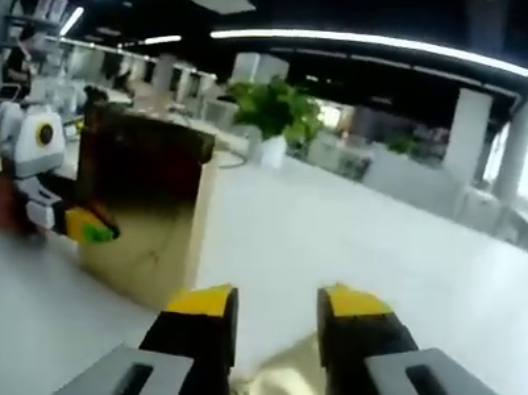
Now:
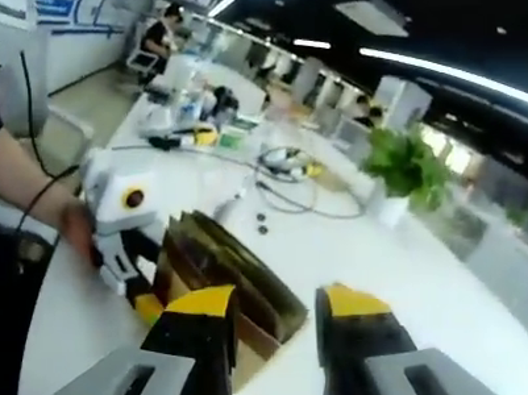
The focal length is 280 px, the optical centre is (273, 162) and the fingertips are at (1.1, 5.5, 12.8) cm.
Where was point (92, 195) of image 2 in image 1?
[8, 145]
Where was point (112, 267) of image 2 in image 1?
[37, 199]
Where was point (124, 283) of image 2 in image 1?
[51, 208]
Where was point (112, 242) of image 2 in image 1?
[32, 183]
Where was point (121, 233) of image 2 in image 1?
[38, 176]
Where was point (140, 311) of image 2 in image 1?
[70, 227]
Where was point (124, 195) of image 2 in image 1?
[37, 129]
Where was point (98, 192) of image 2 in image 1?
[12, 140]
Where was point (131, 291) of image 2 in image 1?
[59, 213]
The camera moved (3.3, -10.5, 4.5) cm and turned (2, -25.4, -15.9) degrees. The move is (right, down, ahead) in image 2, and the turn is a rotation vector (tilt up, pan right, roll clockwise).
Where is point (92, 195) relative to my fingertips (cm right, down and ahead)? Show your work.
Same point in image 1: (8, 145)
Lens distortion: too large to triangulate
Estimated depth: about 24.7 cm
Right of the camera: about -18.8 cm
Down from the camera: about 3.5 cm
From the fingertips = (right, down, depth) - fingertips = (-18.8, 3.5, 24.7) - (1.1, 5.5, 12.8) = (-19.9, -2.0, 11.9) cm
Between the fingers? no
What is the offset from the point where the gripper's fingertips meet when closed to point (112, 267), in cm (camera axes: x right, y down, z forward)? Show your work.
Same point in image 1: (37, 199)
Lens distortion: too large to triangulate
Estimated depth: about 22.0 cm
Right of the camera: about -15.2 cm
Down from the camera: about 10.1 cm
From the fingertips = (right, down, depth) - fingertips = (-15.2, 10.1, 22.0) - (1.1, 5.5, 12.8) = (-16.3, 4.6, 9.2) cm
Between the fingers? no
